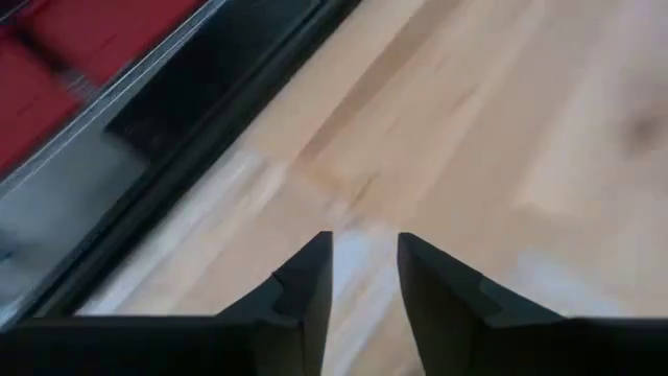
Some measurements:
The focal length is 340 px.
depth of the spot at (516, 172)
I need it in millimetres. Leave out the unit.
190

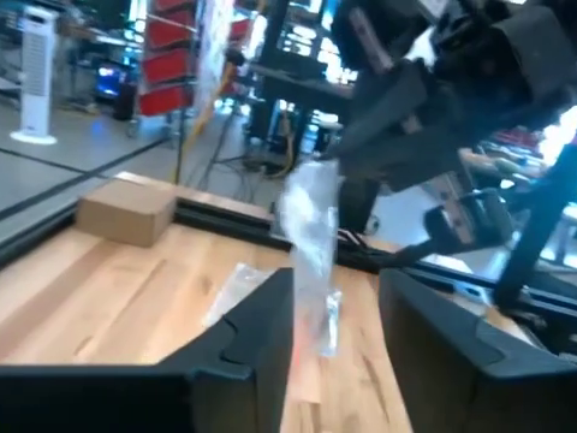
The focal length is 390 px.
depth of the spot at (446, 415)
I need it in millimetres. Leave out the unit.
66

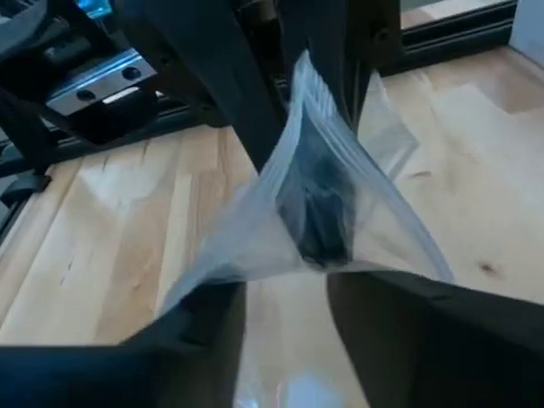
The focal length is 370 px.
depth of the spot at (170, 248)
I need it in millimetres. Leave out the unit.
296

